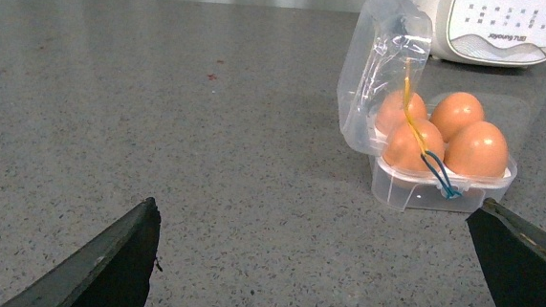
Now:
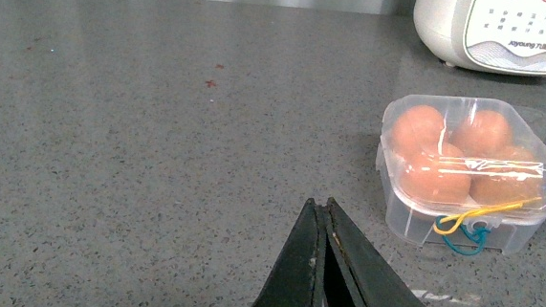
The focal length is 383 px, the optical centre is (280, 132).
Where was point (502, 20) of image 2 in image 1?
[481, 14]
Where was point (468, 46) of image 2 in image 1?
[451, 39]
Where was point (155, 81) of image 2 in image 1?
[160, 75]
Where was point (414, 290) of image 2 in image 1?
[395, 246]
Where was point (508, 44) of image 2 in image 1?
[488, 37]
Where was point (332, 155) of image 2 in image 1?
[324, 137]
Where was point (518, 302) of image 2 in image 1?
hidden
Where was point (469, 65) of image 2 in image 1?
[453, 57]
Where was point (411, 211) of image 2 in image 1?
[392, 179]
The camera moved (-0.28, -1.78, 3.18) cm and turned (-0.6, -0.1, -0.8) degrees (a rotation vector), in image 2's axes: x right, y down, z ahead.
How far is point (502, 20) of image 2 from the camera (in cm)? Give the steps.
Match in image 1: (481, 14)
Lens distortion: small
Without the rotation = (481, 14) rotated by (0.6, 0.1, 0.8) degrees = (484, 12)
Parallax in x = 484 - 502 = -18 px
Pixels from centre = 484 - 280 = 204 px
Depth = (focal length * move right - pixels from centre * move ahead) / parallax = (383 * (-0.28) - 204 * 3.18) / (-18) = (-107.24 - 648.72) / (-18) = -755.96 / (-18) = 42.0 cm
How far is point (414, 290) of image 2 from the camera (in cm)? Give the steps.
Match in image 1: (395, 246)
Lens distortion: small
Without the rotation = (395, 246) rotated by (0.6, 0.1, 0.8) degrees = (394, 243)
Parallax in y = 243 - 290 = -47 px
Pixels from centre = 243 - 132 = 111 px
Depth = (focal length * move down - pixels from centre * move ahead) / parallax = (383 * (-1.78) - 111 * 3.18) / (-47) = (-681.74 - 352.98) / (-47) = -1034.72 / (-47) = 22.0 cm
